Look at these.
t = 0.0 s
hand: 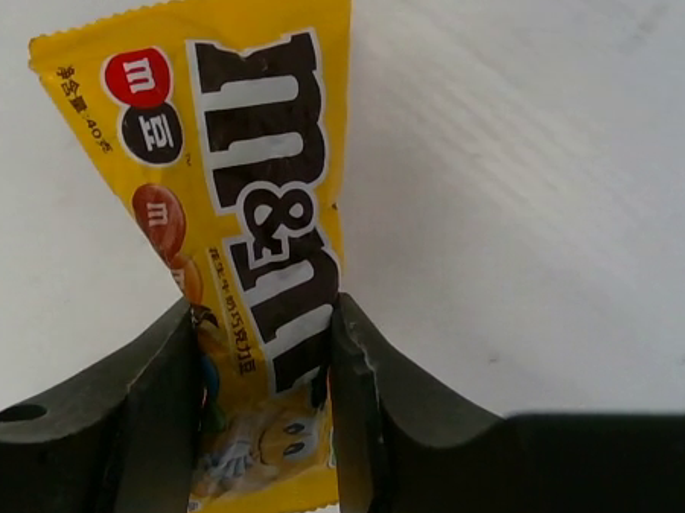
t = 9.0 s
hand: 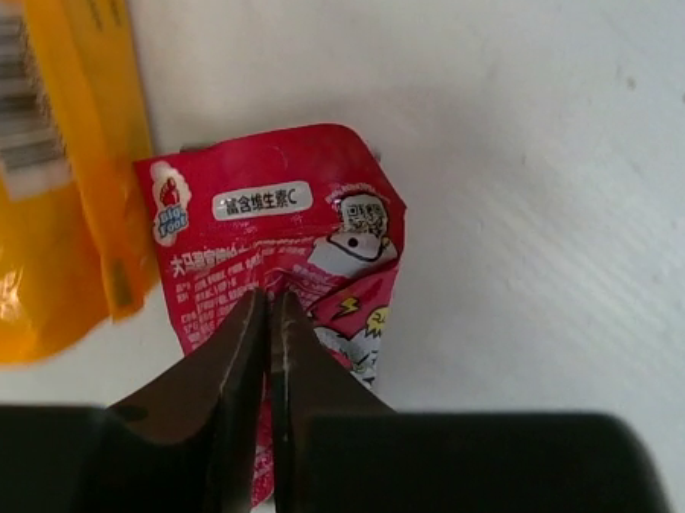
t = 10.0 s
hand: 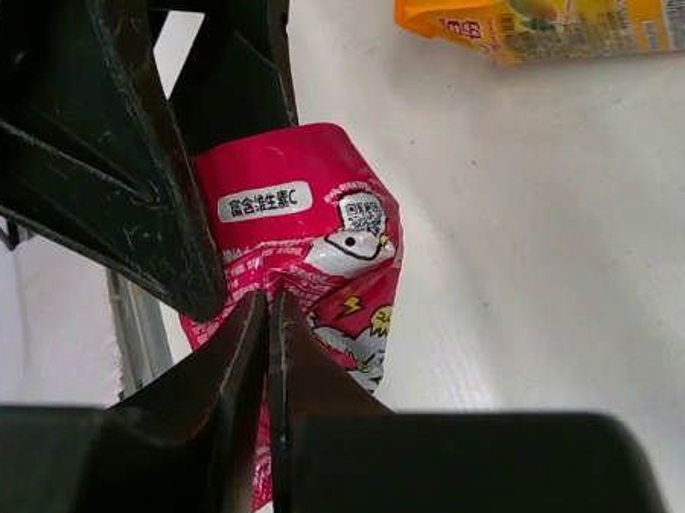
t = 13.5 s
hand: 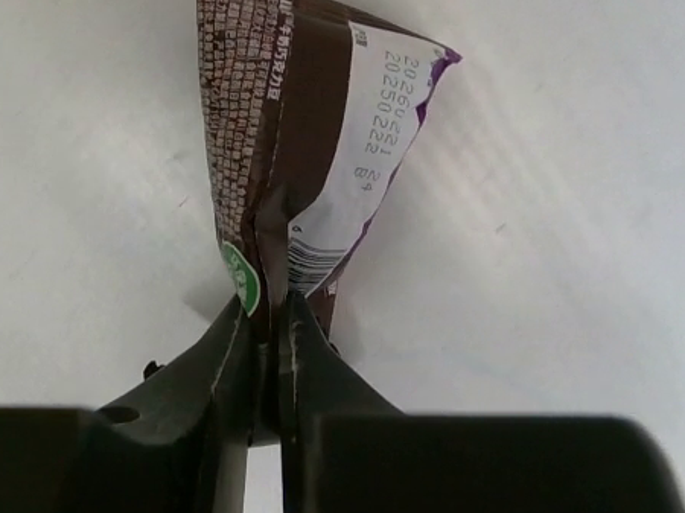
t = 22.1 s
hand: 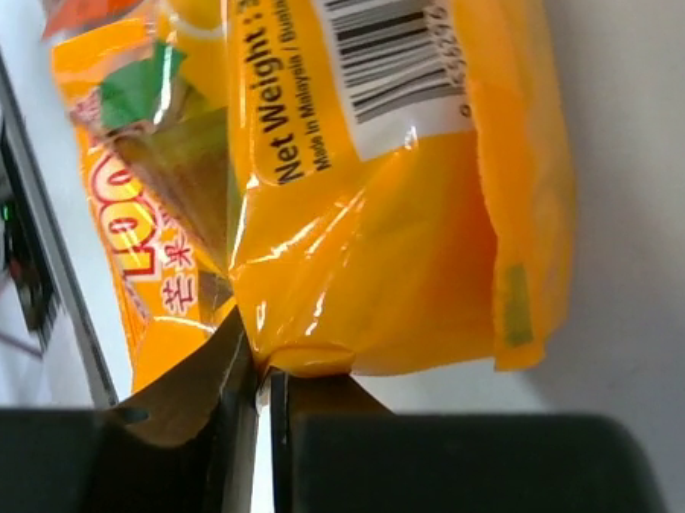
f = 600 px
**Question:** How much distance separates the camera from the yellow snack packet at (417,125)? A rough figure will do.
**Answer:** 4 in.

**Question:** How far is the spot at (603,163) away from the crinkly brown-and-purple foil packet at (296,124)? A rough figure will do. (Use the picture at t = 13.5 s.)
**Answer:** 3 in.

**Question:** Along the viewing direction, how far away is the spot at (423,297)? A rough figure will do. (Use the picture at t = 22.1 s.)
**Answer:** 4 in.

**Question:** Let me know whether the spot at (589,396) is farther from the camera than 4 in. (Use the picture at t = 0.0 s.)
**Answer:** Yes.

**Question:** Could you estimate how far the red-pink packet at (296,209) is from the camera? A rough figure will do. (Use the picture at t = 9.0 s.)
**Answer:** 6 in.

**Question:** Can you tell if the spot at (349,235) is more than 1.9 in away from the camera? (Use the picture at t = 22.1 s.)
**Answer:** Yes.

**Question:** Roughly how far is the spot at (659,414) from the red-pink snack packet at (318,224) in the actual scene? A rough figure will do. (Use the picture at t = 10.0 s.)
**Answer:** 7 in.

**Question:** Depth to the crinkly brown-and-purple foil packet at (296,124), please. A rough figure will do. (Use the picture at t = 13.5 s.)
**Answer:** 4 in.

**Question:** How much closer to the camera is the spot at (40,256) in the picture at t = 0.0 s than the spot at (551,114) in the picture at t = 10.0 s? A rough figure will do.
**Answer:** 4 in.

